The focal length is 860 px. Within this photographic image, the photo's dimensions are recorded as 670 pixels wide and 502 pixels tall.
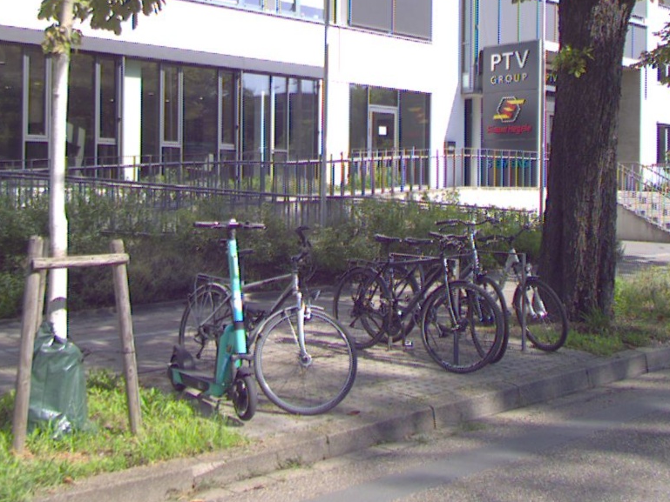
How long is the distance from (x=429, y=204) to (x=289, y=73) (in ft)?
23.6

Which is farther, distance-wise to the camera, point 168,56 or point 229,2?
point 229,2

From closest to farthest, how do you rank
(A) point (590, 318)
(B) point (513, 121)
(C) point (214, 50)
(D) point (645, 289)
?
(A) point (590, 318) → (D) point (645, 289) → (C) point (214, 50) → (B) point (513, 121)

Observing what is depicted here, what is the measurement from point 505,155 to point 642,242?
3.70m

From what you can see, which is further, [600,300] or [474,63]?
[474,63]

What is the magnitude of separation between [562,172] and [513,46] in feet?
58.7

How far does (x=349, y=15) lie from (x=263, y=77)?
3532mm

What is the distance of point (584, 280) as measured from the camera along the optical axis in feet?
29.4

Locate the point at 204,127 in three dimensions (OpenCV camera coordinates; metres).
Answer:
(-4.26, -3.85, 27.48)

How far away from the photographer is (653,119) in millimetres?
35918

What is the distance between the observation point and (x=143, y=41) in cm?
1874

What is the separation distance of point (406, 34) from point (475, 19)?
285cm

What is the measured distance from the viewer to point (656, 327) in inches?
357

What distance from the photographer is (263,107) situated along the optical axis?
2188cm

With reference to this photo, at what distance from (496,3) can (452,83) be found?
2.95m

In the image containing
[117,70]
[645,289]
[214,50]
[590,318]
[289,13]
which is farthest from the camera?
[289,13]

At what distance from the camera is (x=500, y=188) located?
2158 centimetres

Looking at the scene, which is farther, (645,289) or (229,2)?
(229,2)

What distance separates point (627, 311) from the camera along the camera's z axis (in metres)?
9.89

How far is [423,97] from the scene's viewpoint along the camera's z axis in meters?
28.5

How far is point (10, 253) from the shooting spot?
9961 millimetres

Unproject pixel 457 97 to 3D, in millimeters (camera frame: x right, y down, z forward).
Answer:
(3751, -4619, 26958)

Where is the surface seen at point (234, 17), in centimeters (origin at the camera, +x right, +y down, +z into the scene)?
(-247, -550, 2072)
